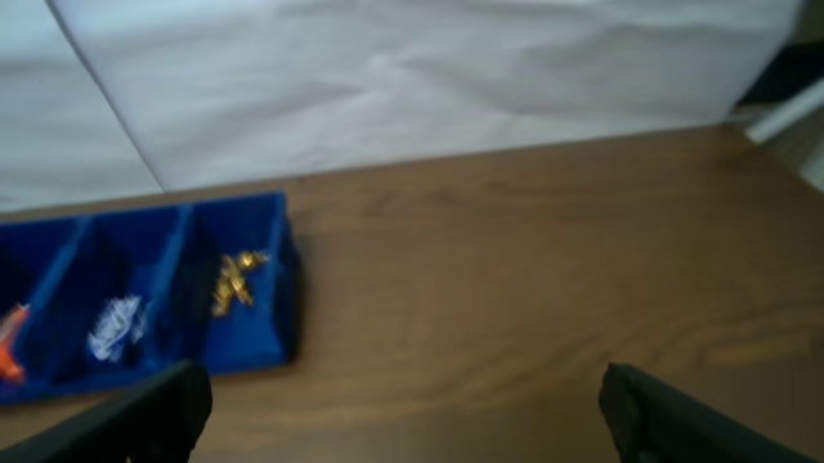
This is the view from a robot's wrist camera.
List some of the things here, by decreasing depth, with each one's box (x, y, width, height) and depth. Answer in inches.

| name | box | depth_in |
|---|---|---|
| white paper sheet | [0, 0, 160, 211] | 19.1 |
| white paper sheet | [54, 0, 744, 189] | 18.5 |
| blue plastic bin | [0, 193, 299, 210] | 14.6 |

